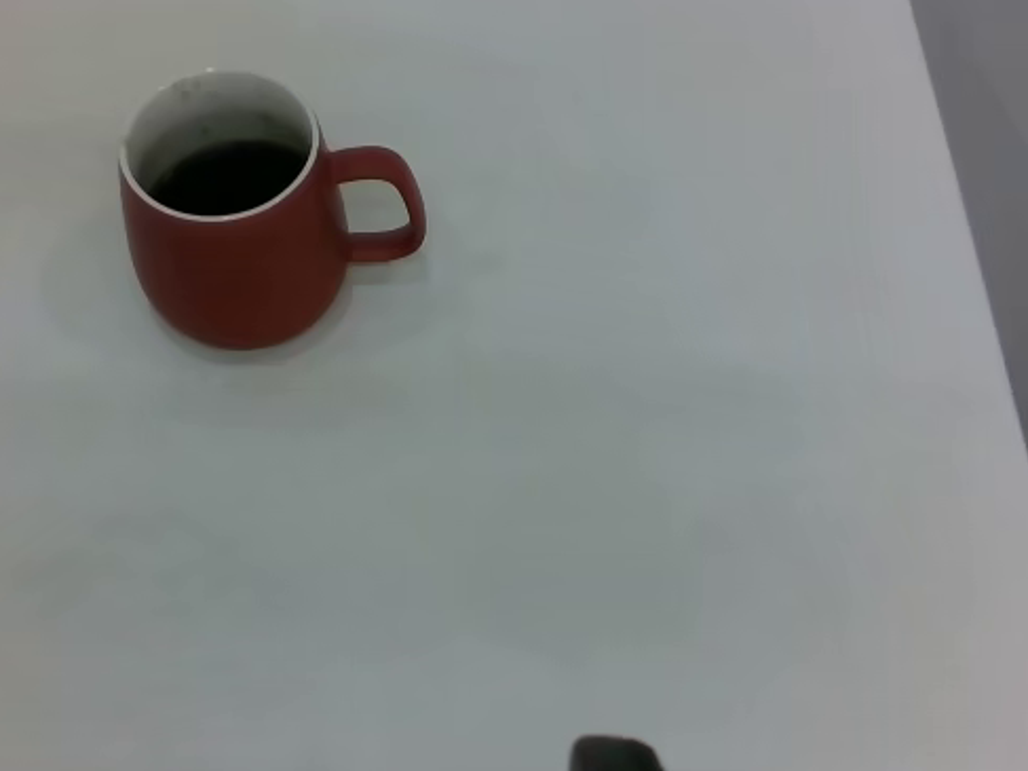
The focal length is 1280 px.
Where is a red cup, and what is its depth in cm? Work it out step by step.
Location: (237, 229)
Opposite edges: (171, 85), (330, 304)
Span in pixels = sqrt((330 - 171)^2 + (304 - 85)^2) = 271 px
Physical span: about 11.3 cm
Distance from the camera = focal length * physical span / span in pixels = 1280 * 11.3 / 271 = 53.4 cm
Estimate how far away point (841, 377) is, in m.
0.56
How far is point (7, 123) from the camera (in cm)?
64.6
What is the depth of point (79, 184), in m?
0.63
